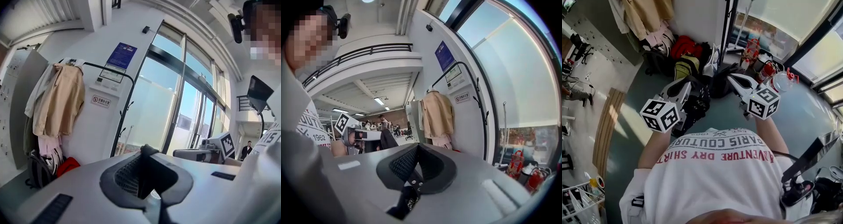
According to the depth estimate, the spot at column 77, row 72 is 61.3 cm from the camera.
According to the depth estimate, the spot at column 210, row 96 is 177.4 cm from the camera.
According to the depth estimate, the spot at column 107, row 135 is 91.3 cm from the camera.
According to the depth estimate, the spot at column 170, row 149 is 144.1 cm from the camera.
